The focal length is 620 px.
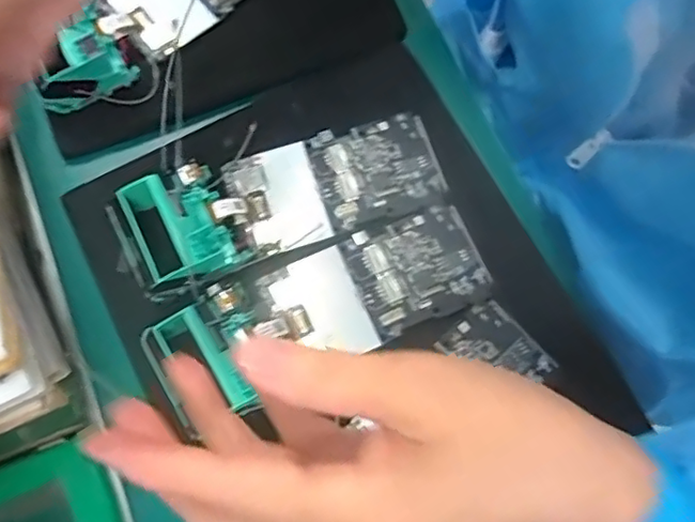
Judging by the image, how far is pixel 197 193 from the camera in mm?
369

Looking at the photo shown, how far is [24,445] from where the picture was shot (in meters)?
0.353

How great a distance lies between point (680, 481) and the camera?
8.22 inches

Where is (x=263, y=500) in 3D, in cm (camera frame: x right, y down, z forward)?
(-2.4, 6.8, 17.6)

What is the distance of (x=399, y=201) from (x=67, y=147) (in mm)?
220

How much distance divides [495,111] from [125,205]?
25.2 cm

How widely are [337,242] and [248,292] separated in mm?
62

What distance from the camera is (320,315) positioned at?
370 millimetres

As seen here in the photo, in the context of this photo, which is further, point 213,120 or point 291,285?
point 213,120

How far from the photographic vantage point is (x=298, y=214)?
1.269ft

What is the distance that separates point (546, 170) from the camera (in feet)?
1.227

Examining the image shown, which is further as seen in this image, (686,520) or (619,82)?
(619,82)

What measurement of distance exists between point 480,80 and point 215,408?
31.6 centimetres

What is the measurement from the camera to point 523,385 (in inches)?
7.58

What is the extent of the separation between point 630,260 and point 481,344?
3.76 inches

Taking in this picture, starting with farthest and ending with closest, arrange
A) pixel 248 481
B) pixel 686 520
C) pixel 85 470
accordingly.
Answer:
pixel 85 470 → pixel 686 520 → pixel 248 481

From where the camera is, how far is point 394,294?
373 mm

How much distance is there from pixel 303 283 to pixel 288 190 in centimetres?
6.2

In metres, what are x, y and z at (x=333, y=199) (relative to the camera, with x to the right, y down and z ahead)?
(-0.009, -0.039, 0.388)

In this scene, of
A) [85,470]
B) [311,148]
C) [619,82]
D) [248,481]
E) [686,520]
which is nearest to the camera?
[248,481]

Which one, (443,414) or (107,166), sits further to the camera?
(107,166)

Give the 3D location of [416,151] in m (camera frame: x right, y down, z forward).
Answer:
(0.044, -0.071, 0.398)

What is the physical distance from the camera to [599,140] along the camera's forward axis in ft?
0.946
